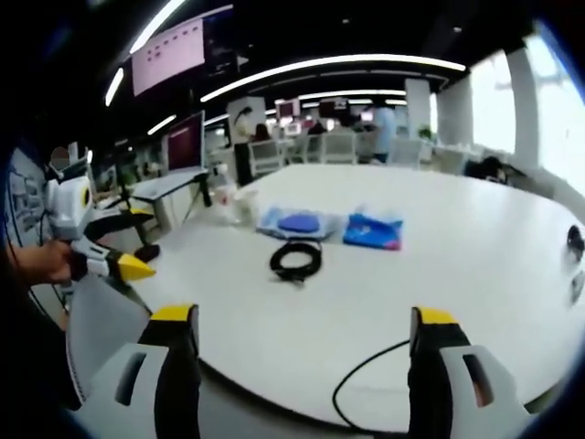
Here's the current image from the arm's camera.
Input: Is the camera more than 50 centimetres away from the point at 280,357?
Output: No.
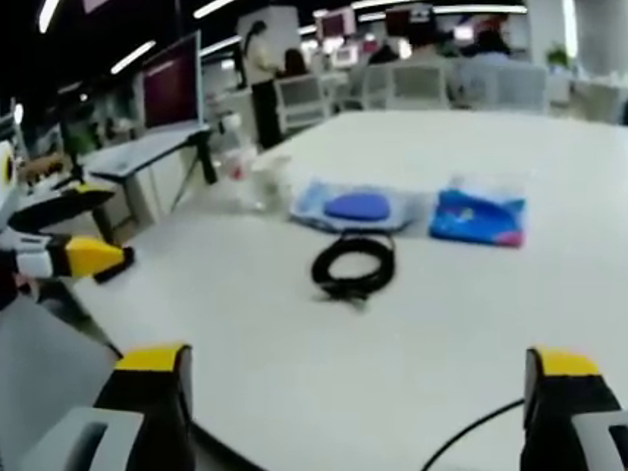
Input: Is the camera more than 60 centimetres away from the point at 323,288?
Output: No.
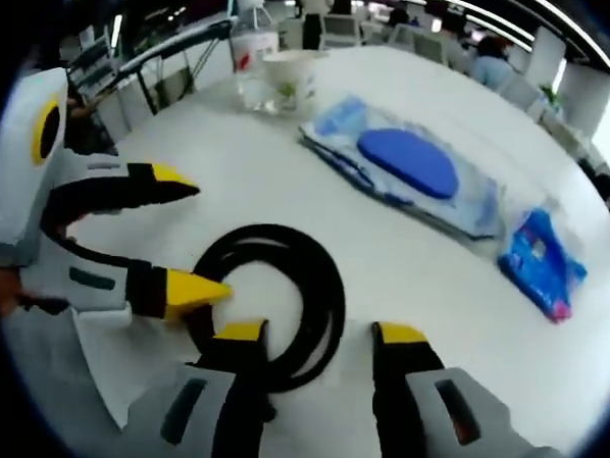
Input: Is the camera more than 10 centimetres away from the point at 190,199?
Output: Yes.
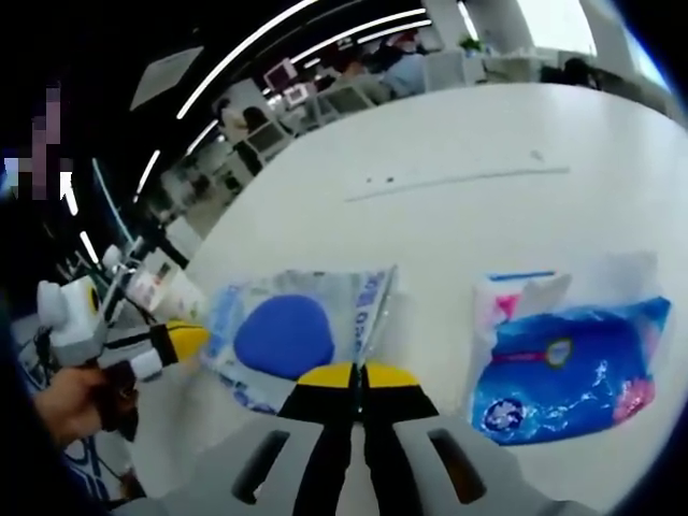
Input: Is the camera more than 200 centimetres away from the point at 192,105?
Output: Yes.
